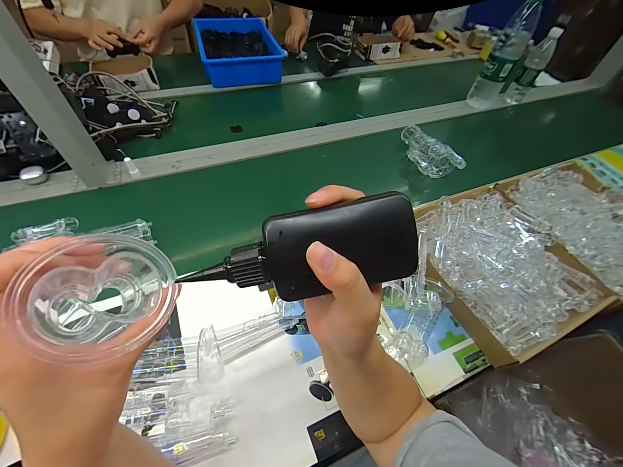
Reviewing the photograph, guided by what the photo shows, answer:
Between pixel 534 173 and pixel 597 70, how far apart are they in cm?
110.6

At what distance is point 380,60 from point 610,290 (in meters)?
1.126

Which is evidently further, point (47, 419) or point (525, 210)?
point (525, 210)

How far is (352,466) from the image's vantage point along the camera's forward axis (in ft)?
1.558

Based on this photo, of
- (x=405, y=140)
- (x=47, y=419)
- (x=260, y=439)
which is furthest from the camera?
(x=405, y=140)

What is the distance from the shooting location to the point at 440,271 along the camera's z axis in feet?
1.670

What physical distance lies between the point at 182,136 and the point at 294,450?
0.946 metres

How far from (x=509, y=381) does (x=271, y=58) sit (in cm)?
122.1

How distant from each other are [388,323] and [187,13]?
1349mm

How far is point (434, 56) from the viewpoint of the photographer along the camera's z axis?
1297 mm

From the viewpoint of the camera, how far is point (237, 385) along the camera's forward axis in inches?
15.83

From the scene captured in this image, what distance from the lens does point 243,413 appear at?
38.1 centimetres

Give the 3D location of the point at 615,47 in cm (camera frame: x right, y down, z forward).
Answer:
(131.9, -81.0, 117.7)

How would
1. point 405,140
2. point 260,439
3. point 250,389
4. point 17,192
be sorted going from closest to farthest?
point 260,439 → point 250,389 → point 17,192 → point 405,140

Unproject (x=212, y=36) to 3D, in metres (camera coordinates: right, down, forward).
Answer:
(-0.406, -0.805, 1.103)

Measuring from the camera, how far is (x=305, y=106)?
1146 millimetres

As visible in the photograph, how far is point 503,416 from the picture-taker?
62.1 cm

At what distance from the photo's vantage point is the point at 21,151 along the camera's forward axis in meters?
0.605

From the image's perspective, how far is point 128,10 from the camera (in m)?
1.034

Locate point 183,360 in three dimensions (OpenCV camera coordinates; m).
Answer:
(-0.194, 0.192, 0.410)

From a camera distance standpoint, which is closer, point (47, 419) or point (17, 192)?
point (47, 419)

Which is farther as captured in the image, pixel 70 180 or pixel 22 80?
pixel 70 180

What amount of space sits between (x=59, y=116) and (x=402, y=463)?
747mm
